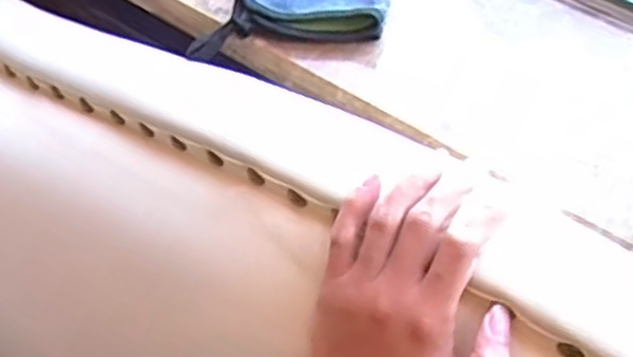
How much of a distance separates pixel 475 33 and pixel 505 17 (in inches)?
1.01

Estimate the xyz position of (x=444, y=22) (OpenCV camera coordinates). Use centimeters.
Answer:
(8.9, -10.9, 51.6)

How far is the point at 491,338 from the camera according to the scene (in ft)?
1.197

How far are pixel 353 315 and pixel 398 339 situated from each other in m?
0.027

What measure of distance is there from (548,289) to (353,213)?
0.103 metres

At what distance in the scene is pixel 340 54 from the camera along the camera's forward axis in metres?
0.502

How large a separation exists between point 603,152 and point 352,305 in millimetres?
190

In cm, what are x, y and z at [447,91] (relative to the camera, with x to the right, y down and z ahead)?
(8.7, -5.8, 49.0)

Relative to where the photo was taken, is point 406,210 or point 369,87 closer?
point 406,210

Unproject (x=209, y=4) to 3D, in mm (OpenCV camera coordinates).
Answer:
(-78, -126, 528)

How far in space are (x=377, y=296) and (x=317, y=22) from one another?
0.207 meters

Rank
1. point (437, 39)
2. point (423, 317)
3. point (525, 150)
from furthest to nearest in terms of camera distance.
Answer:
point (437, 39) > point (525, 150) > point (423, 317)

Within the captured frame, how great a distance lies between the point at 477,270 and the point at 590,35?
0.219 m

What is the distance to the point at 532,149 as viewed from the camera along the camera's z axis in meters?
0.463

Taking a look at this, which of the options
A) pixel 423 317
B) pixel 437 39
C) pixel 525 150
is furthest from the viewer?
pixel 437 39

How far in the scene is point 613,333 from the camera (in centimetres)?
36.3

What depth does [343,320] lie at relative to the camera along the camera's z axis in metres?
0.393

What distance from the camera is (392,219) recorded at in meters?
0.381

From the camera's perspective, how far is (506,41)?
1.662ft

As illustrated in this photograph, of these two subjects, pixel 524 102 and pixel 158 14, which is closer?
pixel 524 102

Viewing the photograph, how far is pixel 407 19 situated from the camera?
51.6cm

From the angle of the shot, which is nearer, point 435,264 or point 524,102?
point 435,264

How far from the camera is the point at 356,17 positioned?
19.52 inches
